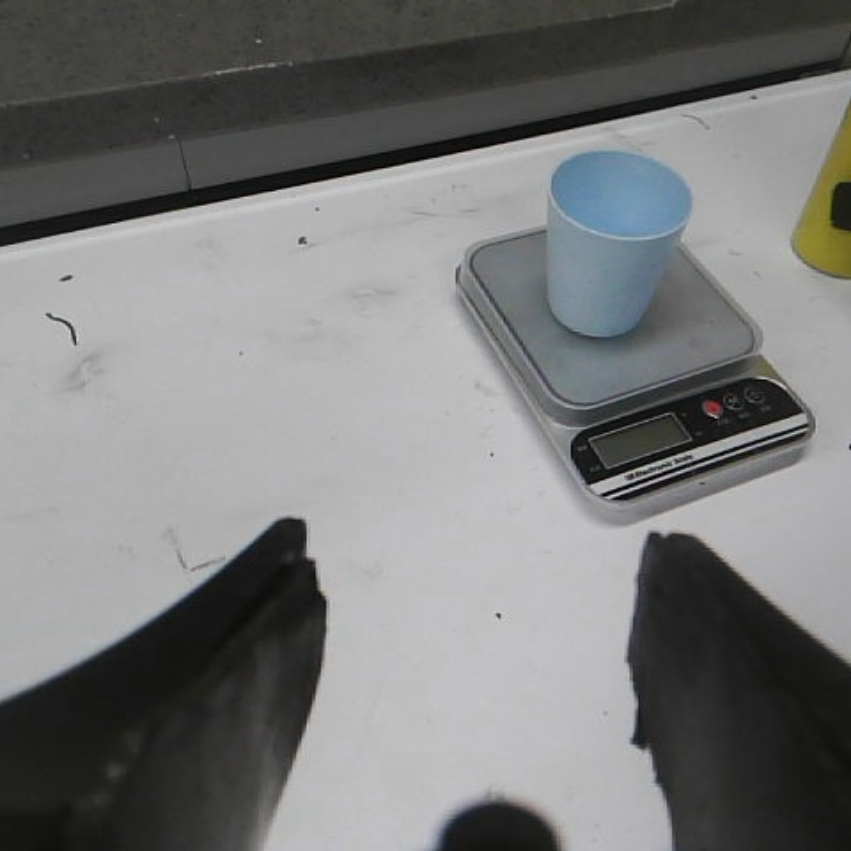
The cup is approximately 65 mm in width.
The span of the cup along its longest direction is 100 mm.
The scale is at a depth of 480 mm.
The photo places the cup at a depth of 483 mm.
